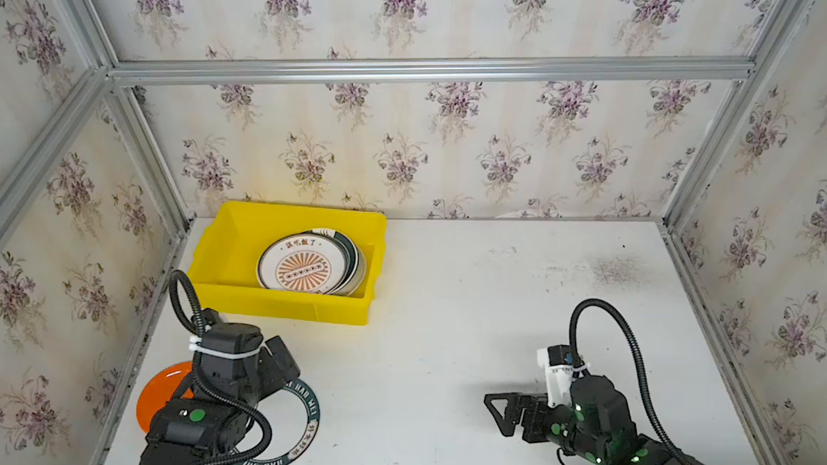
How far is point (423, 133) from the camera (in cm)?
113.7
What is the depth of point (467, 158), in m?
1.185
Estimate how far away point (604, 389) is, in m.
0.670
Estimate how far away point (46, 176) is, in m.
0.768
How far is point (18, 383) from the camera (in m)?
0.768
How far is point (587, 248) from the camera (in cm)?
120.0
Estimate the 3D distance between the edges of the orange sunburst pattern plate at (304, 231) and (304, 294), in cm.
14.9
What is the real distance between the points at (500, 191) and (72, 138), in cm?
85.9
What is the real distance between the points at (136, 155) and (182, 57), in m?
0.222
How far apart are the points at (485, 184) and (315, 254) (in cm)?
43.5
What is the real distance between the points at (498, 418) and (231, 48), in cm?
84.4
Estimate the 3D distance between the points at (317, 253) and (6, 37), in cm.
60.0
